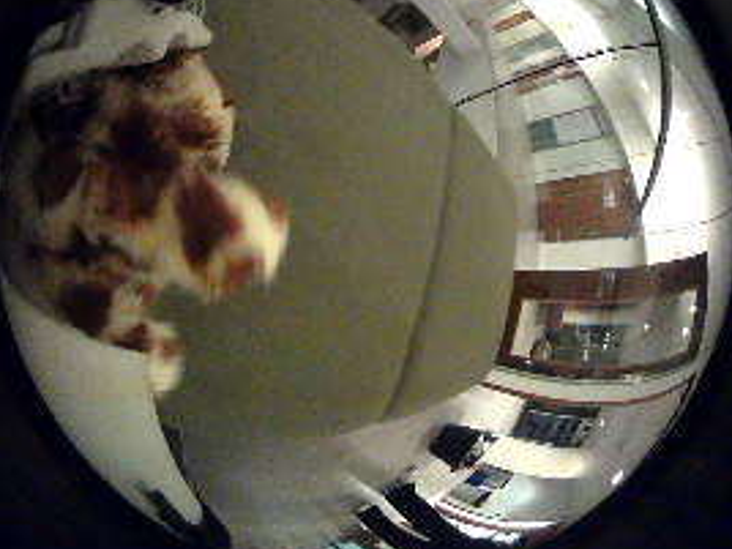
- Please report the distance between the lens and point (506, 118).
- roughly 190.2 cm
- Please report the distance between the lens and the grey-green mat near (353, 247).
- roughly 24.6 cm
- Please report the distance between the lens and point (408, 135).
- roughly 27.7 cm
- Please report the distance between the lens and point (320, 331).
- roughly 23.8 cm
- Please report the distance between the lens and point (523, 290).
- roughly 144.8 cm
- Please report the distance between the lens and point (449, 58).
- roughly 272.7 cm
